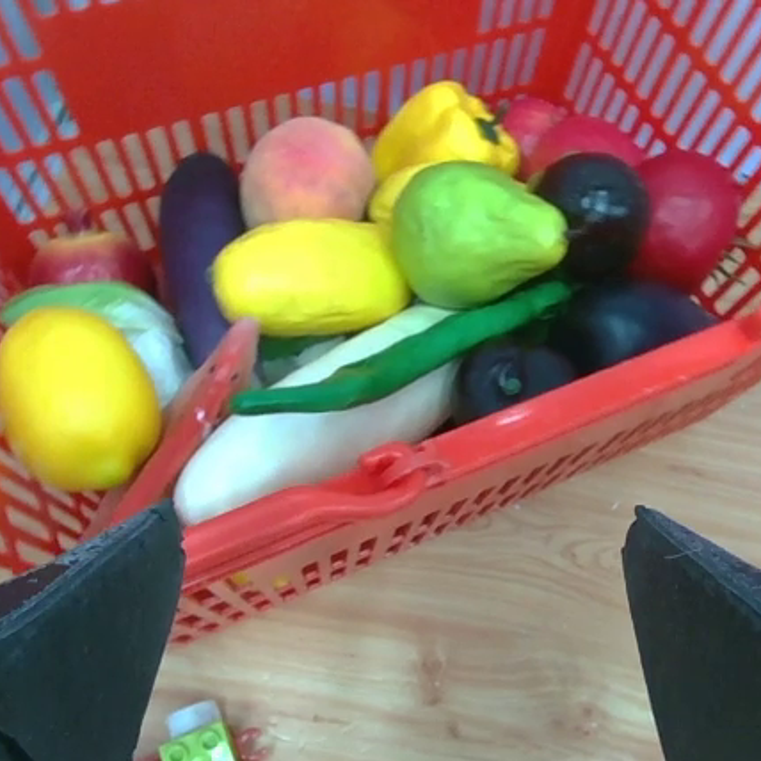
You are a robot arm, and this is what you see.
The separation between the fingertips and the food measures 24.8 cm.
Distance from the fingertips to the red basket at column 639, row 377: 13.5 cm.
